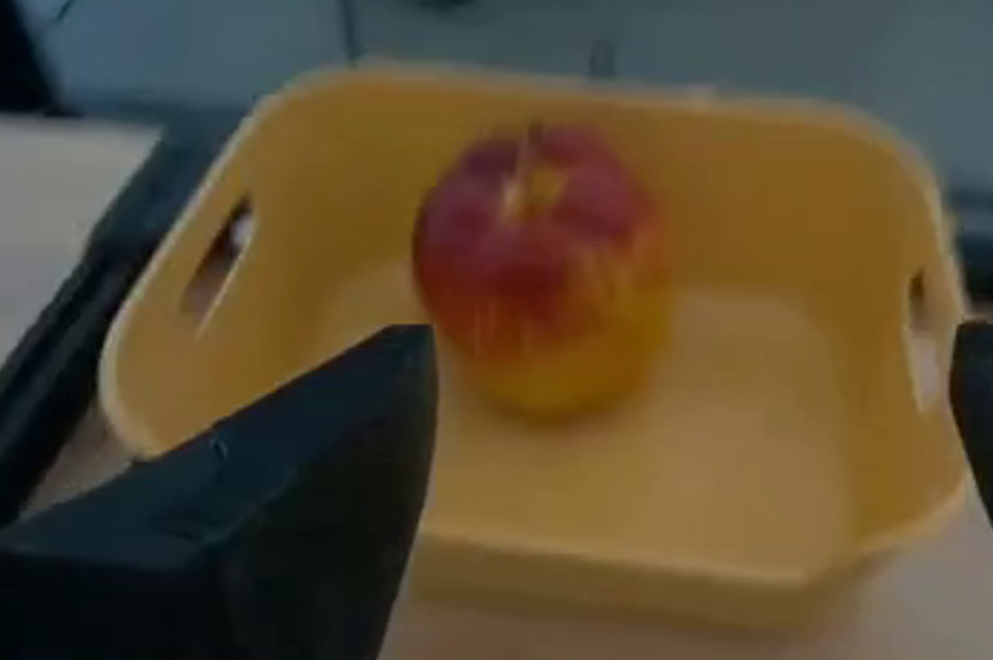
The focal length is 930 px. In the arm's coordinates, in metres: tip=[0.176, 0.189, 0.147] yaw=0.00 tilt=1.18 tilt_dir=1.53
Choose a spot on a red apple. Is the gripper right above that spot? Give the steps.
Red apple: at (538, 265)
Where the gripper would land: below the picture
Offset right in the picture ≈ -0.026 m
Offset up in the picture ≈ 0.101 m
Picture right, in the arm's axes = (cos(yaw), sin(yaw)) = (cos(0.00), sin(0.00)) = (1.000, 0.000)
Picture up, in the arm's axes = (-sin(yaw), cos(yaw)) = (0.000, 1.000)
Move = offset right × picture right + offset up × picture up = -0.026 × (1.000, 0.000) + 0.101 × (0.000, 1.000) = (-0.026, 0.101) m
Target = tip + move = (0.176, 0.189) + (-0.026, 0.101) = (0.150, 0.290) m
Length of the move = √((-0.026)² + 0.101²) = 0.104 m
Lined up (within 0.02 m)? 0.104 ≥ 0.02, so no
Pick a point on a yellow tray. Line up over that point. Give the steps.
Yellow tray: at (853, 457)
Where the gripper would land: below the picture
Offset right in the picture ≈ 0.074 m
Offset up in the picture ≈ 0.090 m
Picture right, in the arm's axes = (cos(yaw), sin(yaw)) = (cos(0.00), sin(0.00)) = (1.000, 0.000)
Picture up, in the arm's axes = (-sin(yaw), cos(yaw)) = (0.000, 1.000)
Move = offset right × picture right + offset up × picture up = 0.074 × (1.000, 0.000) + 0.090 × (0.000, 1.000) = (0.074, 0.090) m
Target = tip + move = (0.176, 0.189) + (0.074, 0.090) = (0.250, 0.279) m
Length of the move = √(0.074² + 0.090²) = 0.117 m
Lined up already (within 0.02 m)? 0.117 ≥ 0.02, so no
